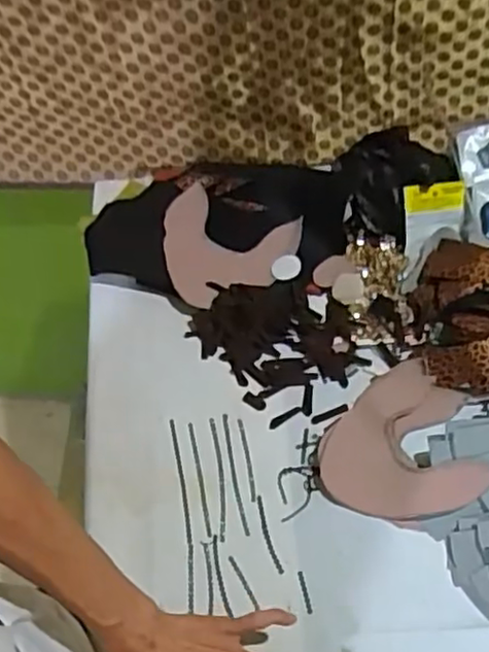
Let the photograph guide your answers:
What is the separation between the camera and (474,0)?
888mm

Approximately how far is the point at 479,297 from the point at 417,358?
0.292 feet

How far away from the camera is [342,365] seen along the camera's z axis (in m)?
0.782

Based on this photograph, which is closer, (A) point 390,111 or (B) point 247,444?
(B) point 247,444

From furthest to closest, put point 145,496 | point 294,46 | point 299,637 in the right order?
point 294,46
point 145,496
point 299,637

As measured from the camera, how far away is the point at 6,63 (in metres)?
0.958

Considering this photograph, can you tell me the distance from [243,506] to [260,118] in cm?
58.1

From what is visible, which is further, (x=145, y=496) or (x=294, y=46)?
(x=294, y=46)

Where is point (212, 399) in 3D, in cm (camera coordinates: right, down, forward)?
(-3.7, 8.9, 75.5)

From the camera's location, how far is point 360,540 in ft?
2.168

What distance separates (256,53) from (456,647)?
0.757 m

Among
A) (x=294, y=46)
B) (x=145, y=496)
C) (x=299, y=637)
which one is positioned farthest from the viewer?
(x=294, y=46)

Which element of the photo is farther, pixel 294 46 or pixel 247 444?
pixel 294 46

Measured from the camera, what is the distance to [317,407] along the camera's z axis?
75.2 centimetres

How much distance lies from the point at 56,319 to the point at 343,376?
2.705ft

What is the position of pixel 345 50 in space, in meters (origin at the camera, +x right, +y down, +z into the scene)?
(0.125, -0.328, 0.944)

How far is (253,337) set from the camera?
0.797 meters

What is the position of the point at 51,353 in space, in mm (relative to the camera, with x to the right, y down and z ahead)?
(-430, 73, 1487)

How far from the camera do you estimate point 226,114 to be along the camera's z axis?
102.1cm

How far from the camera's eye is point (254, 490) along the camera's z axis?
0.692 metres

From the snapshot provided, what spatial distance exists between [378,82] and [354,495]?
1.869 feet

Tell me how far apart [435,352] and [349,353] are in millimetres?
97

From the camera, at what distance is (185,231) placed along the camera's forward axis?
0.872 meters
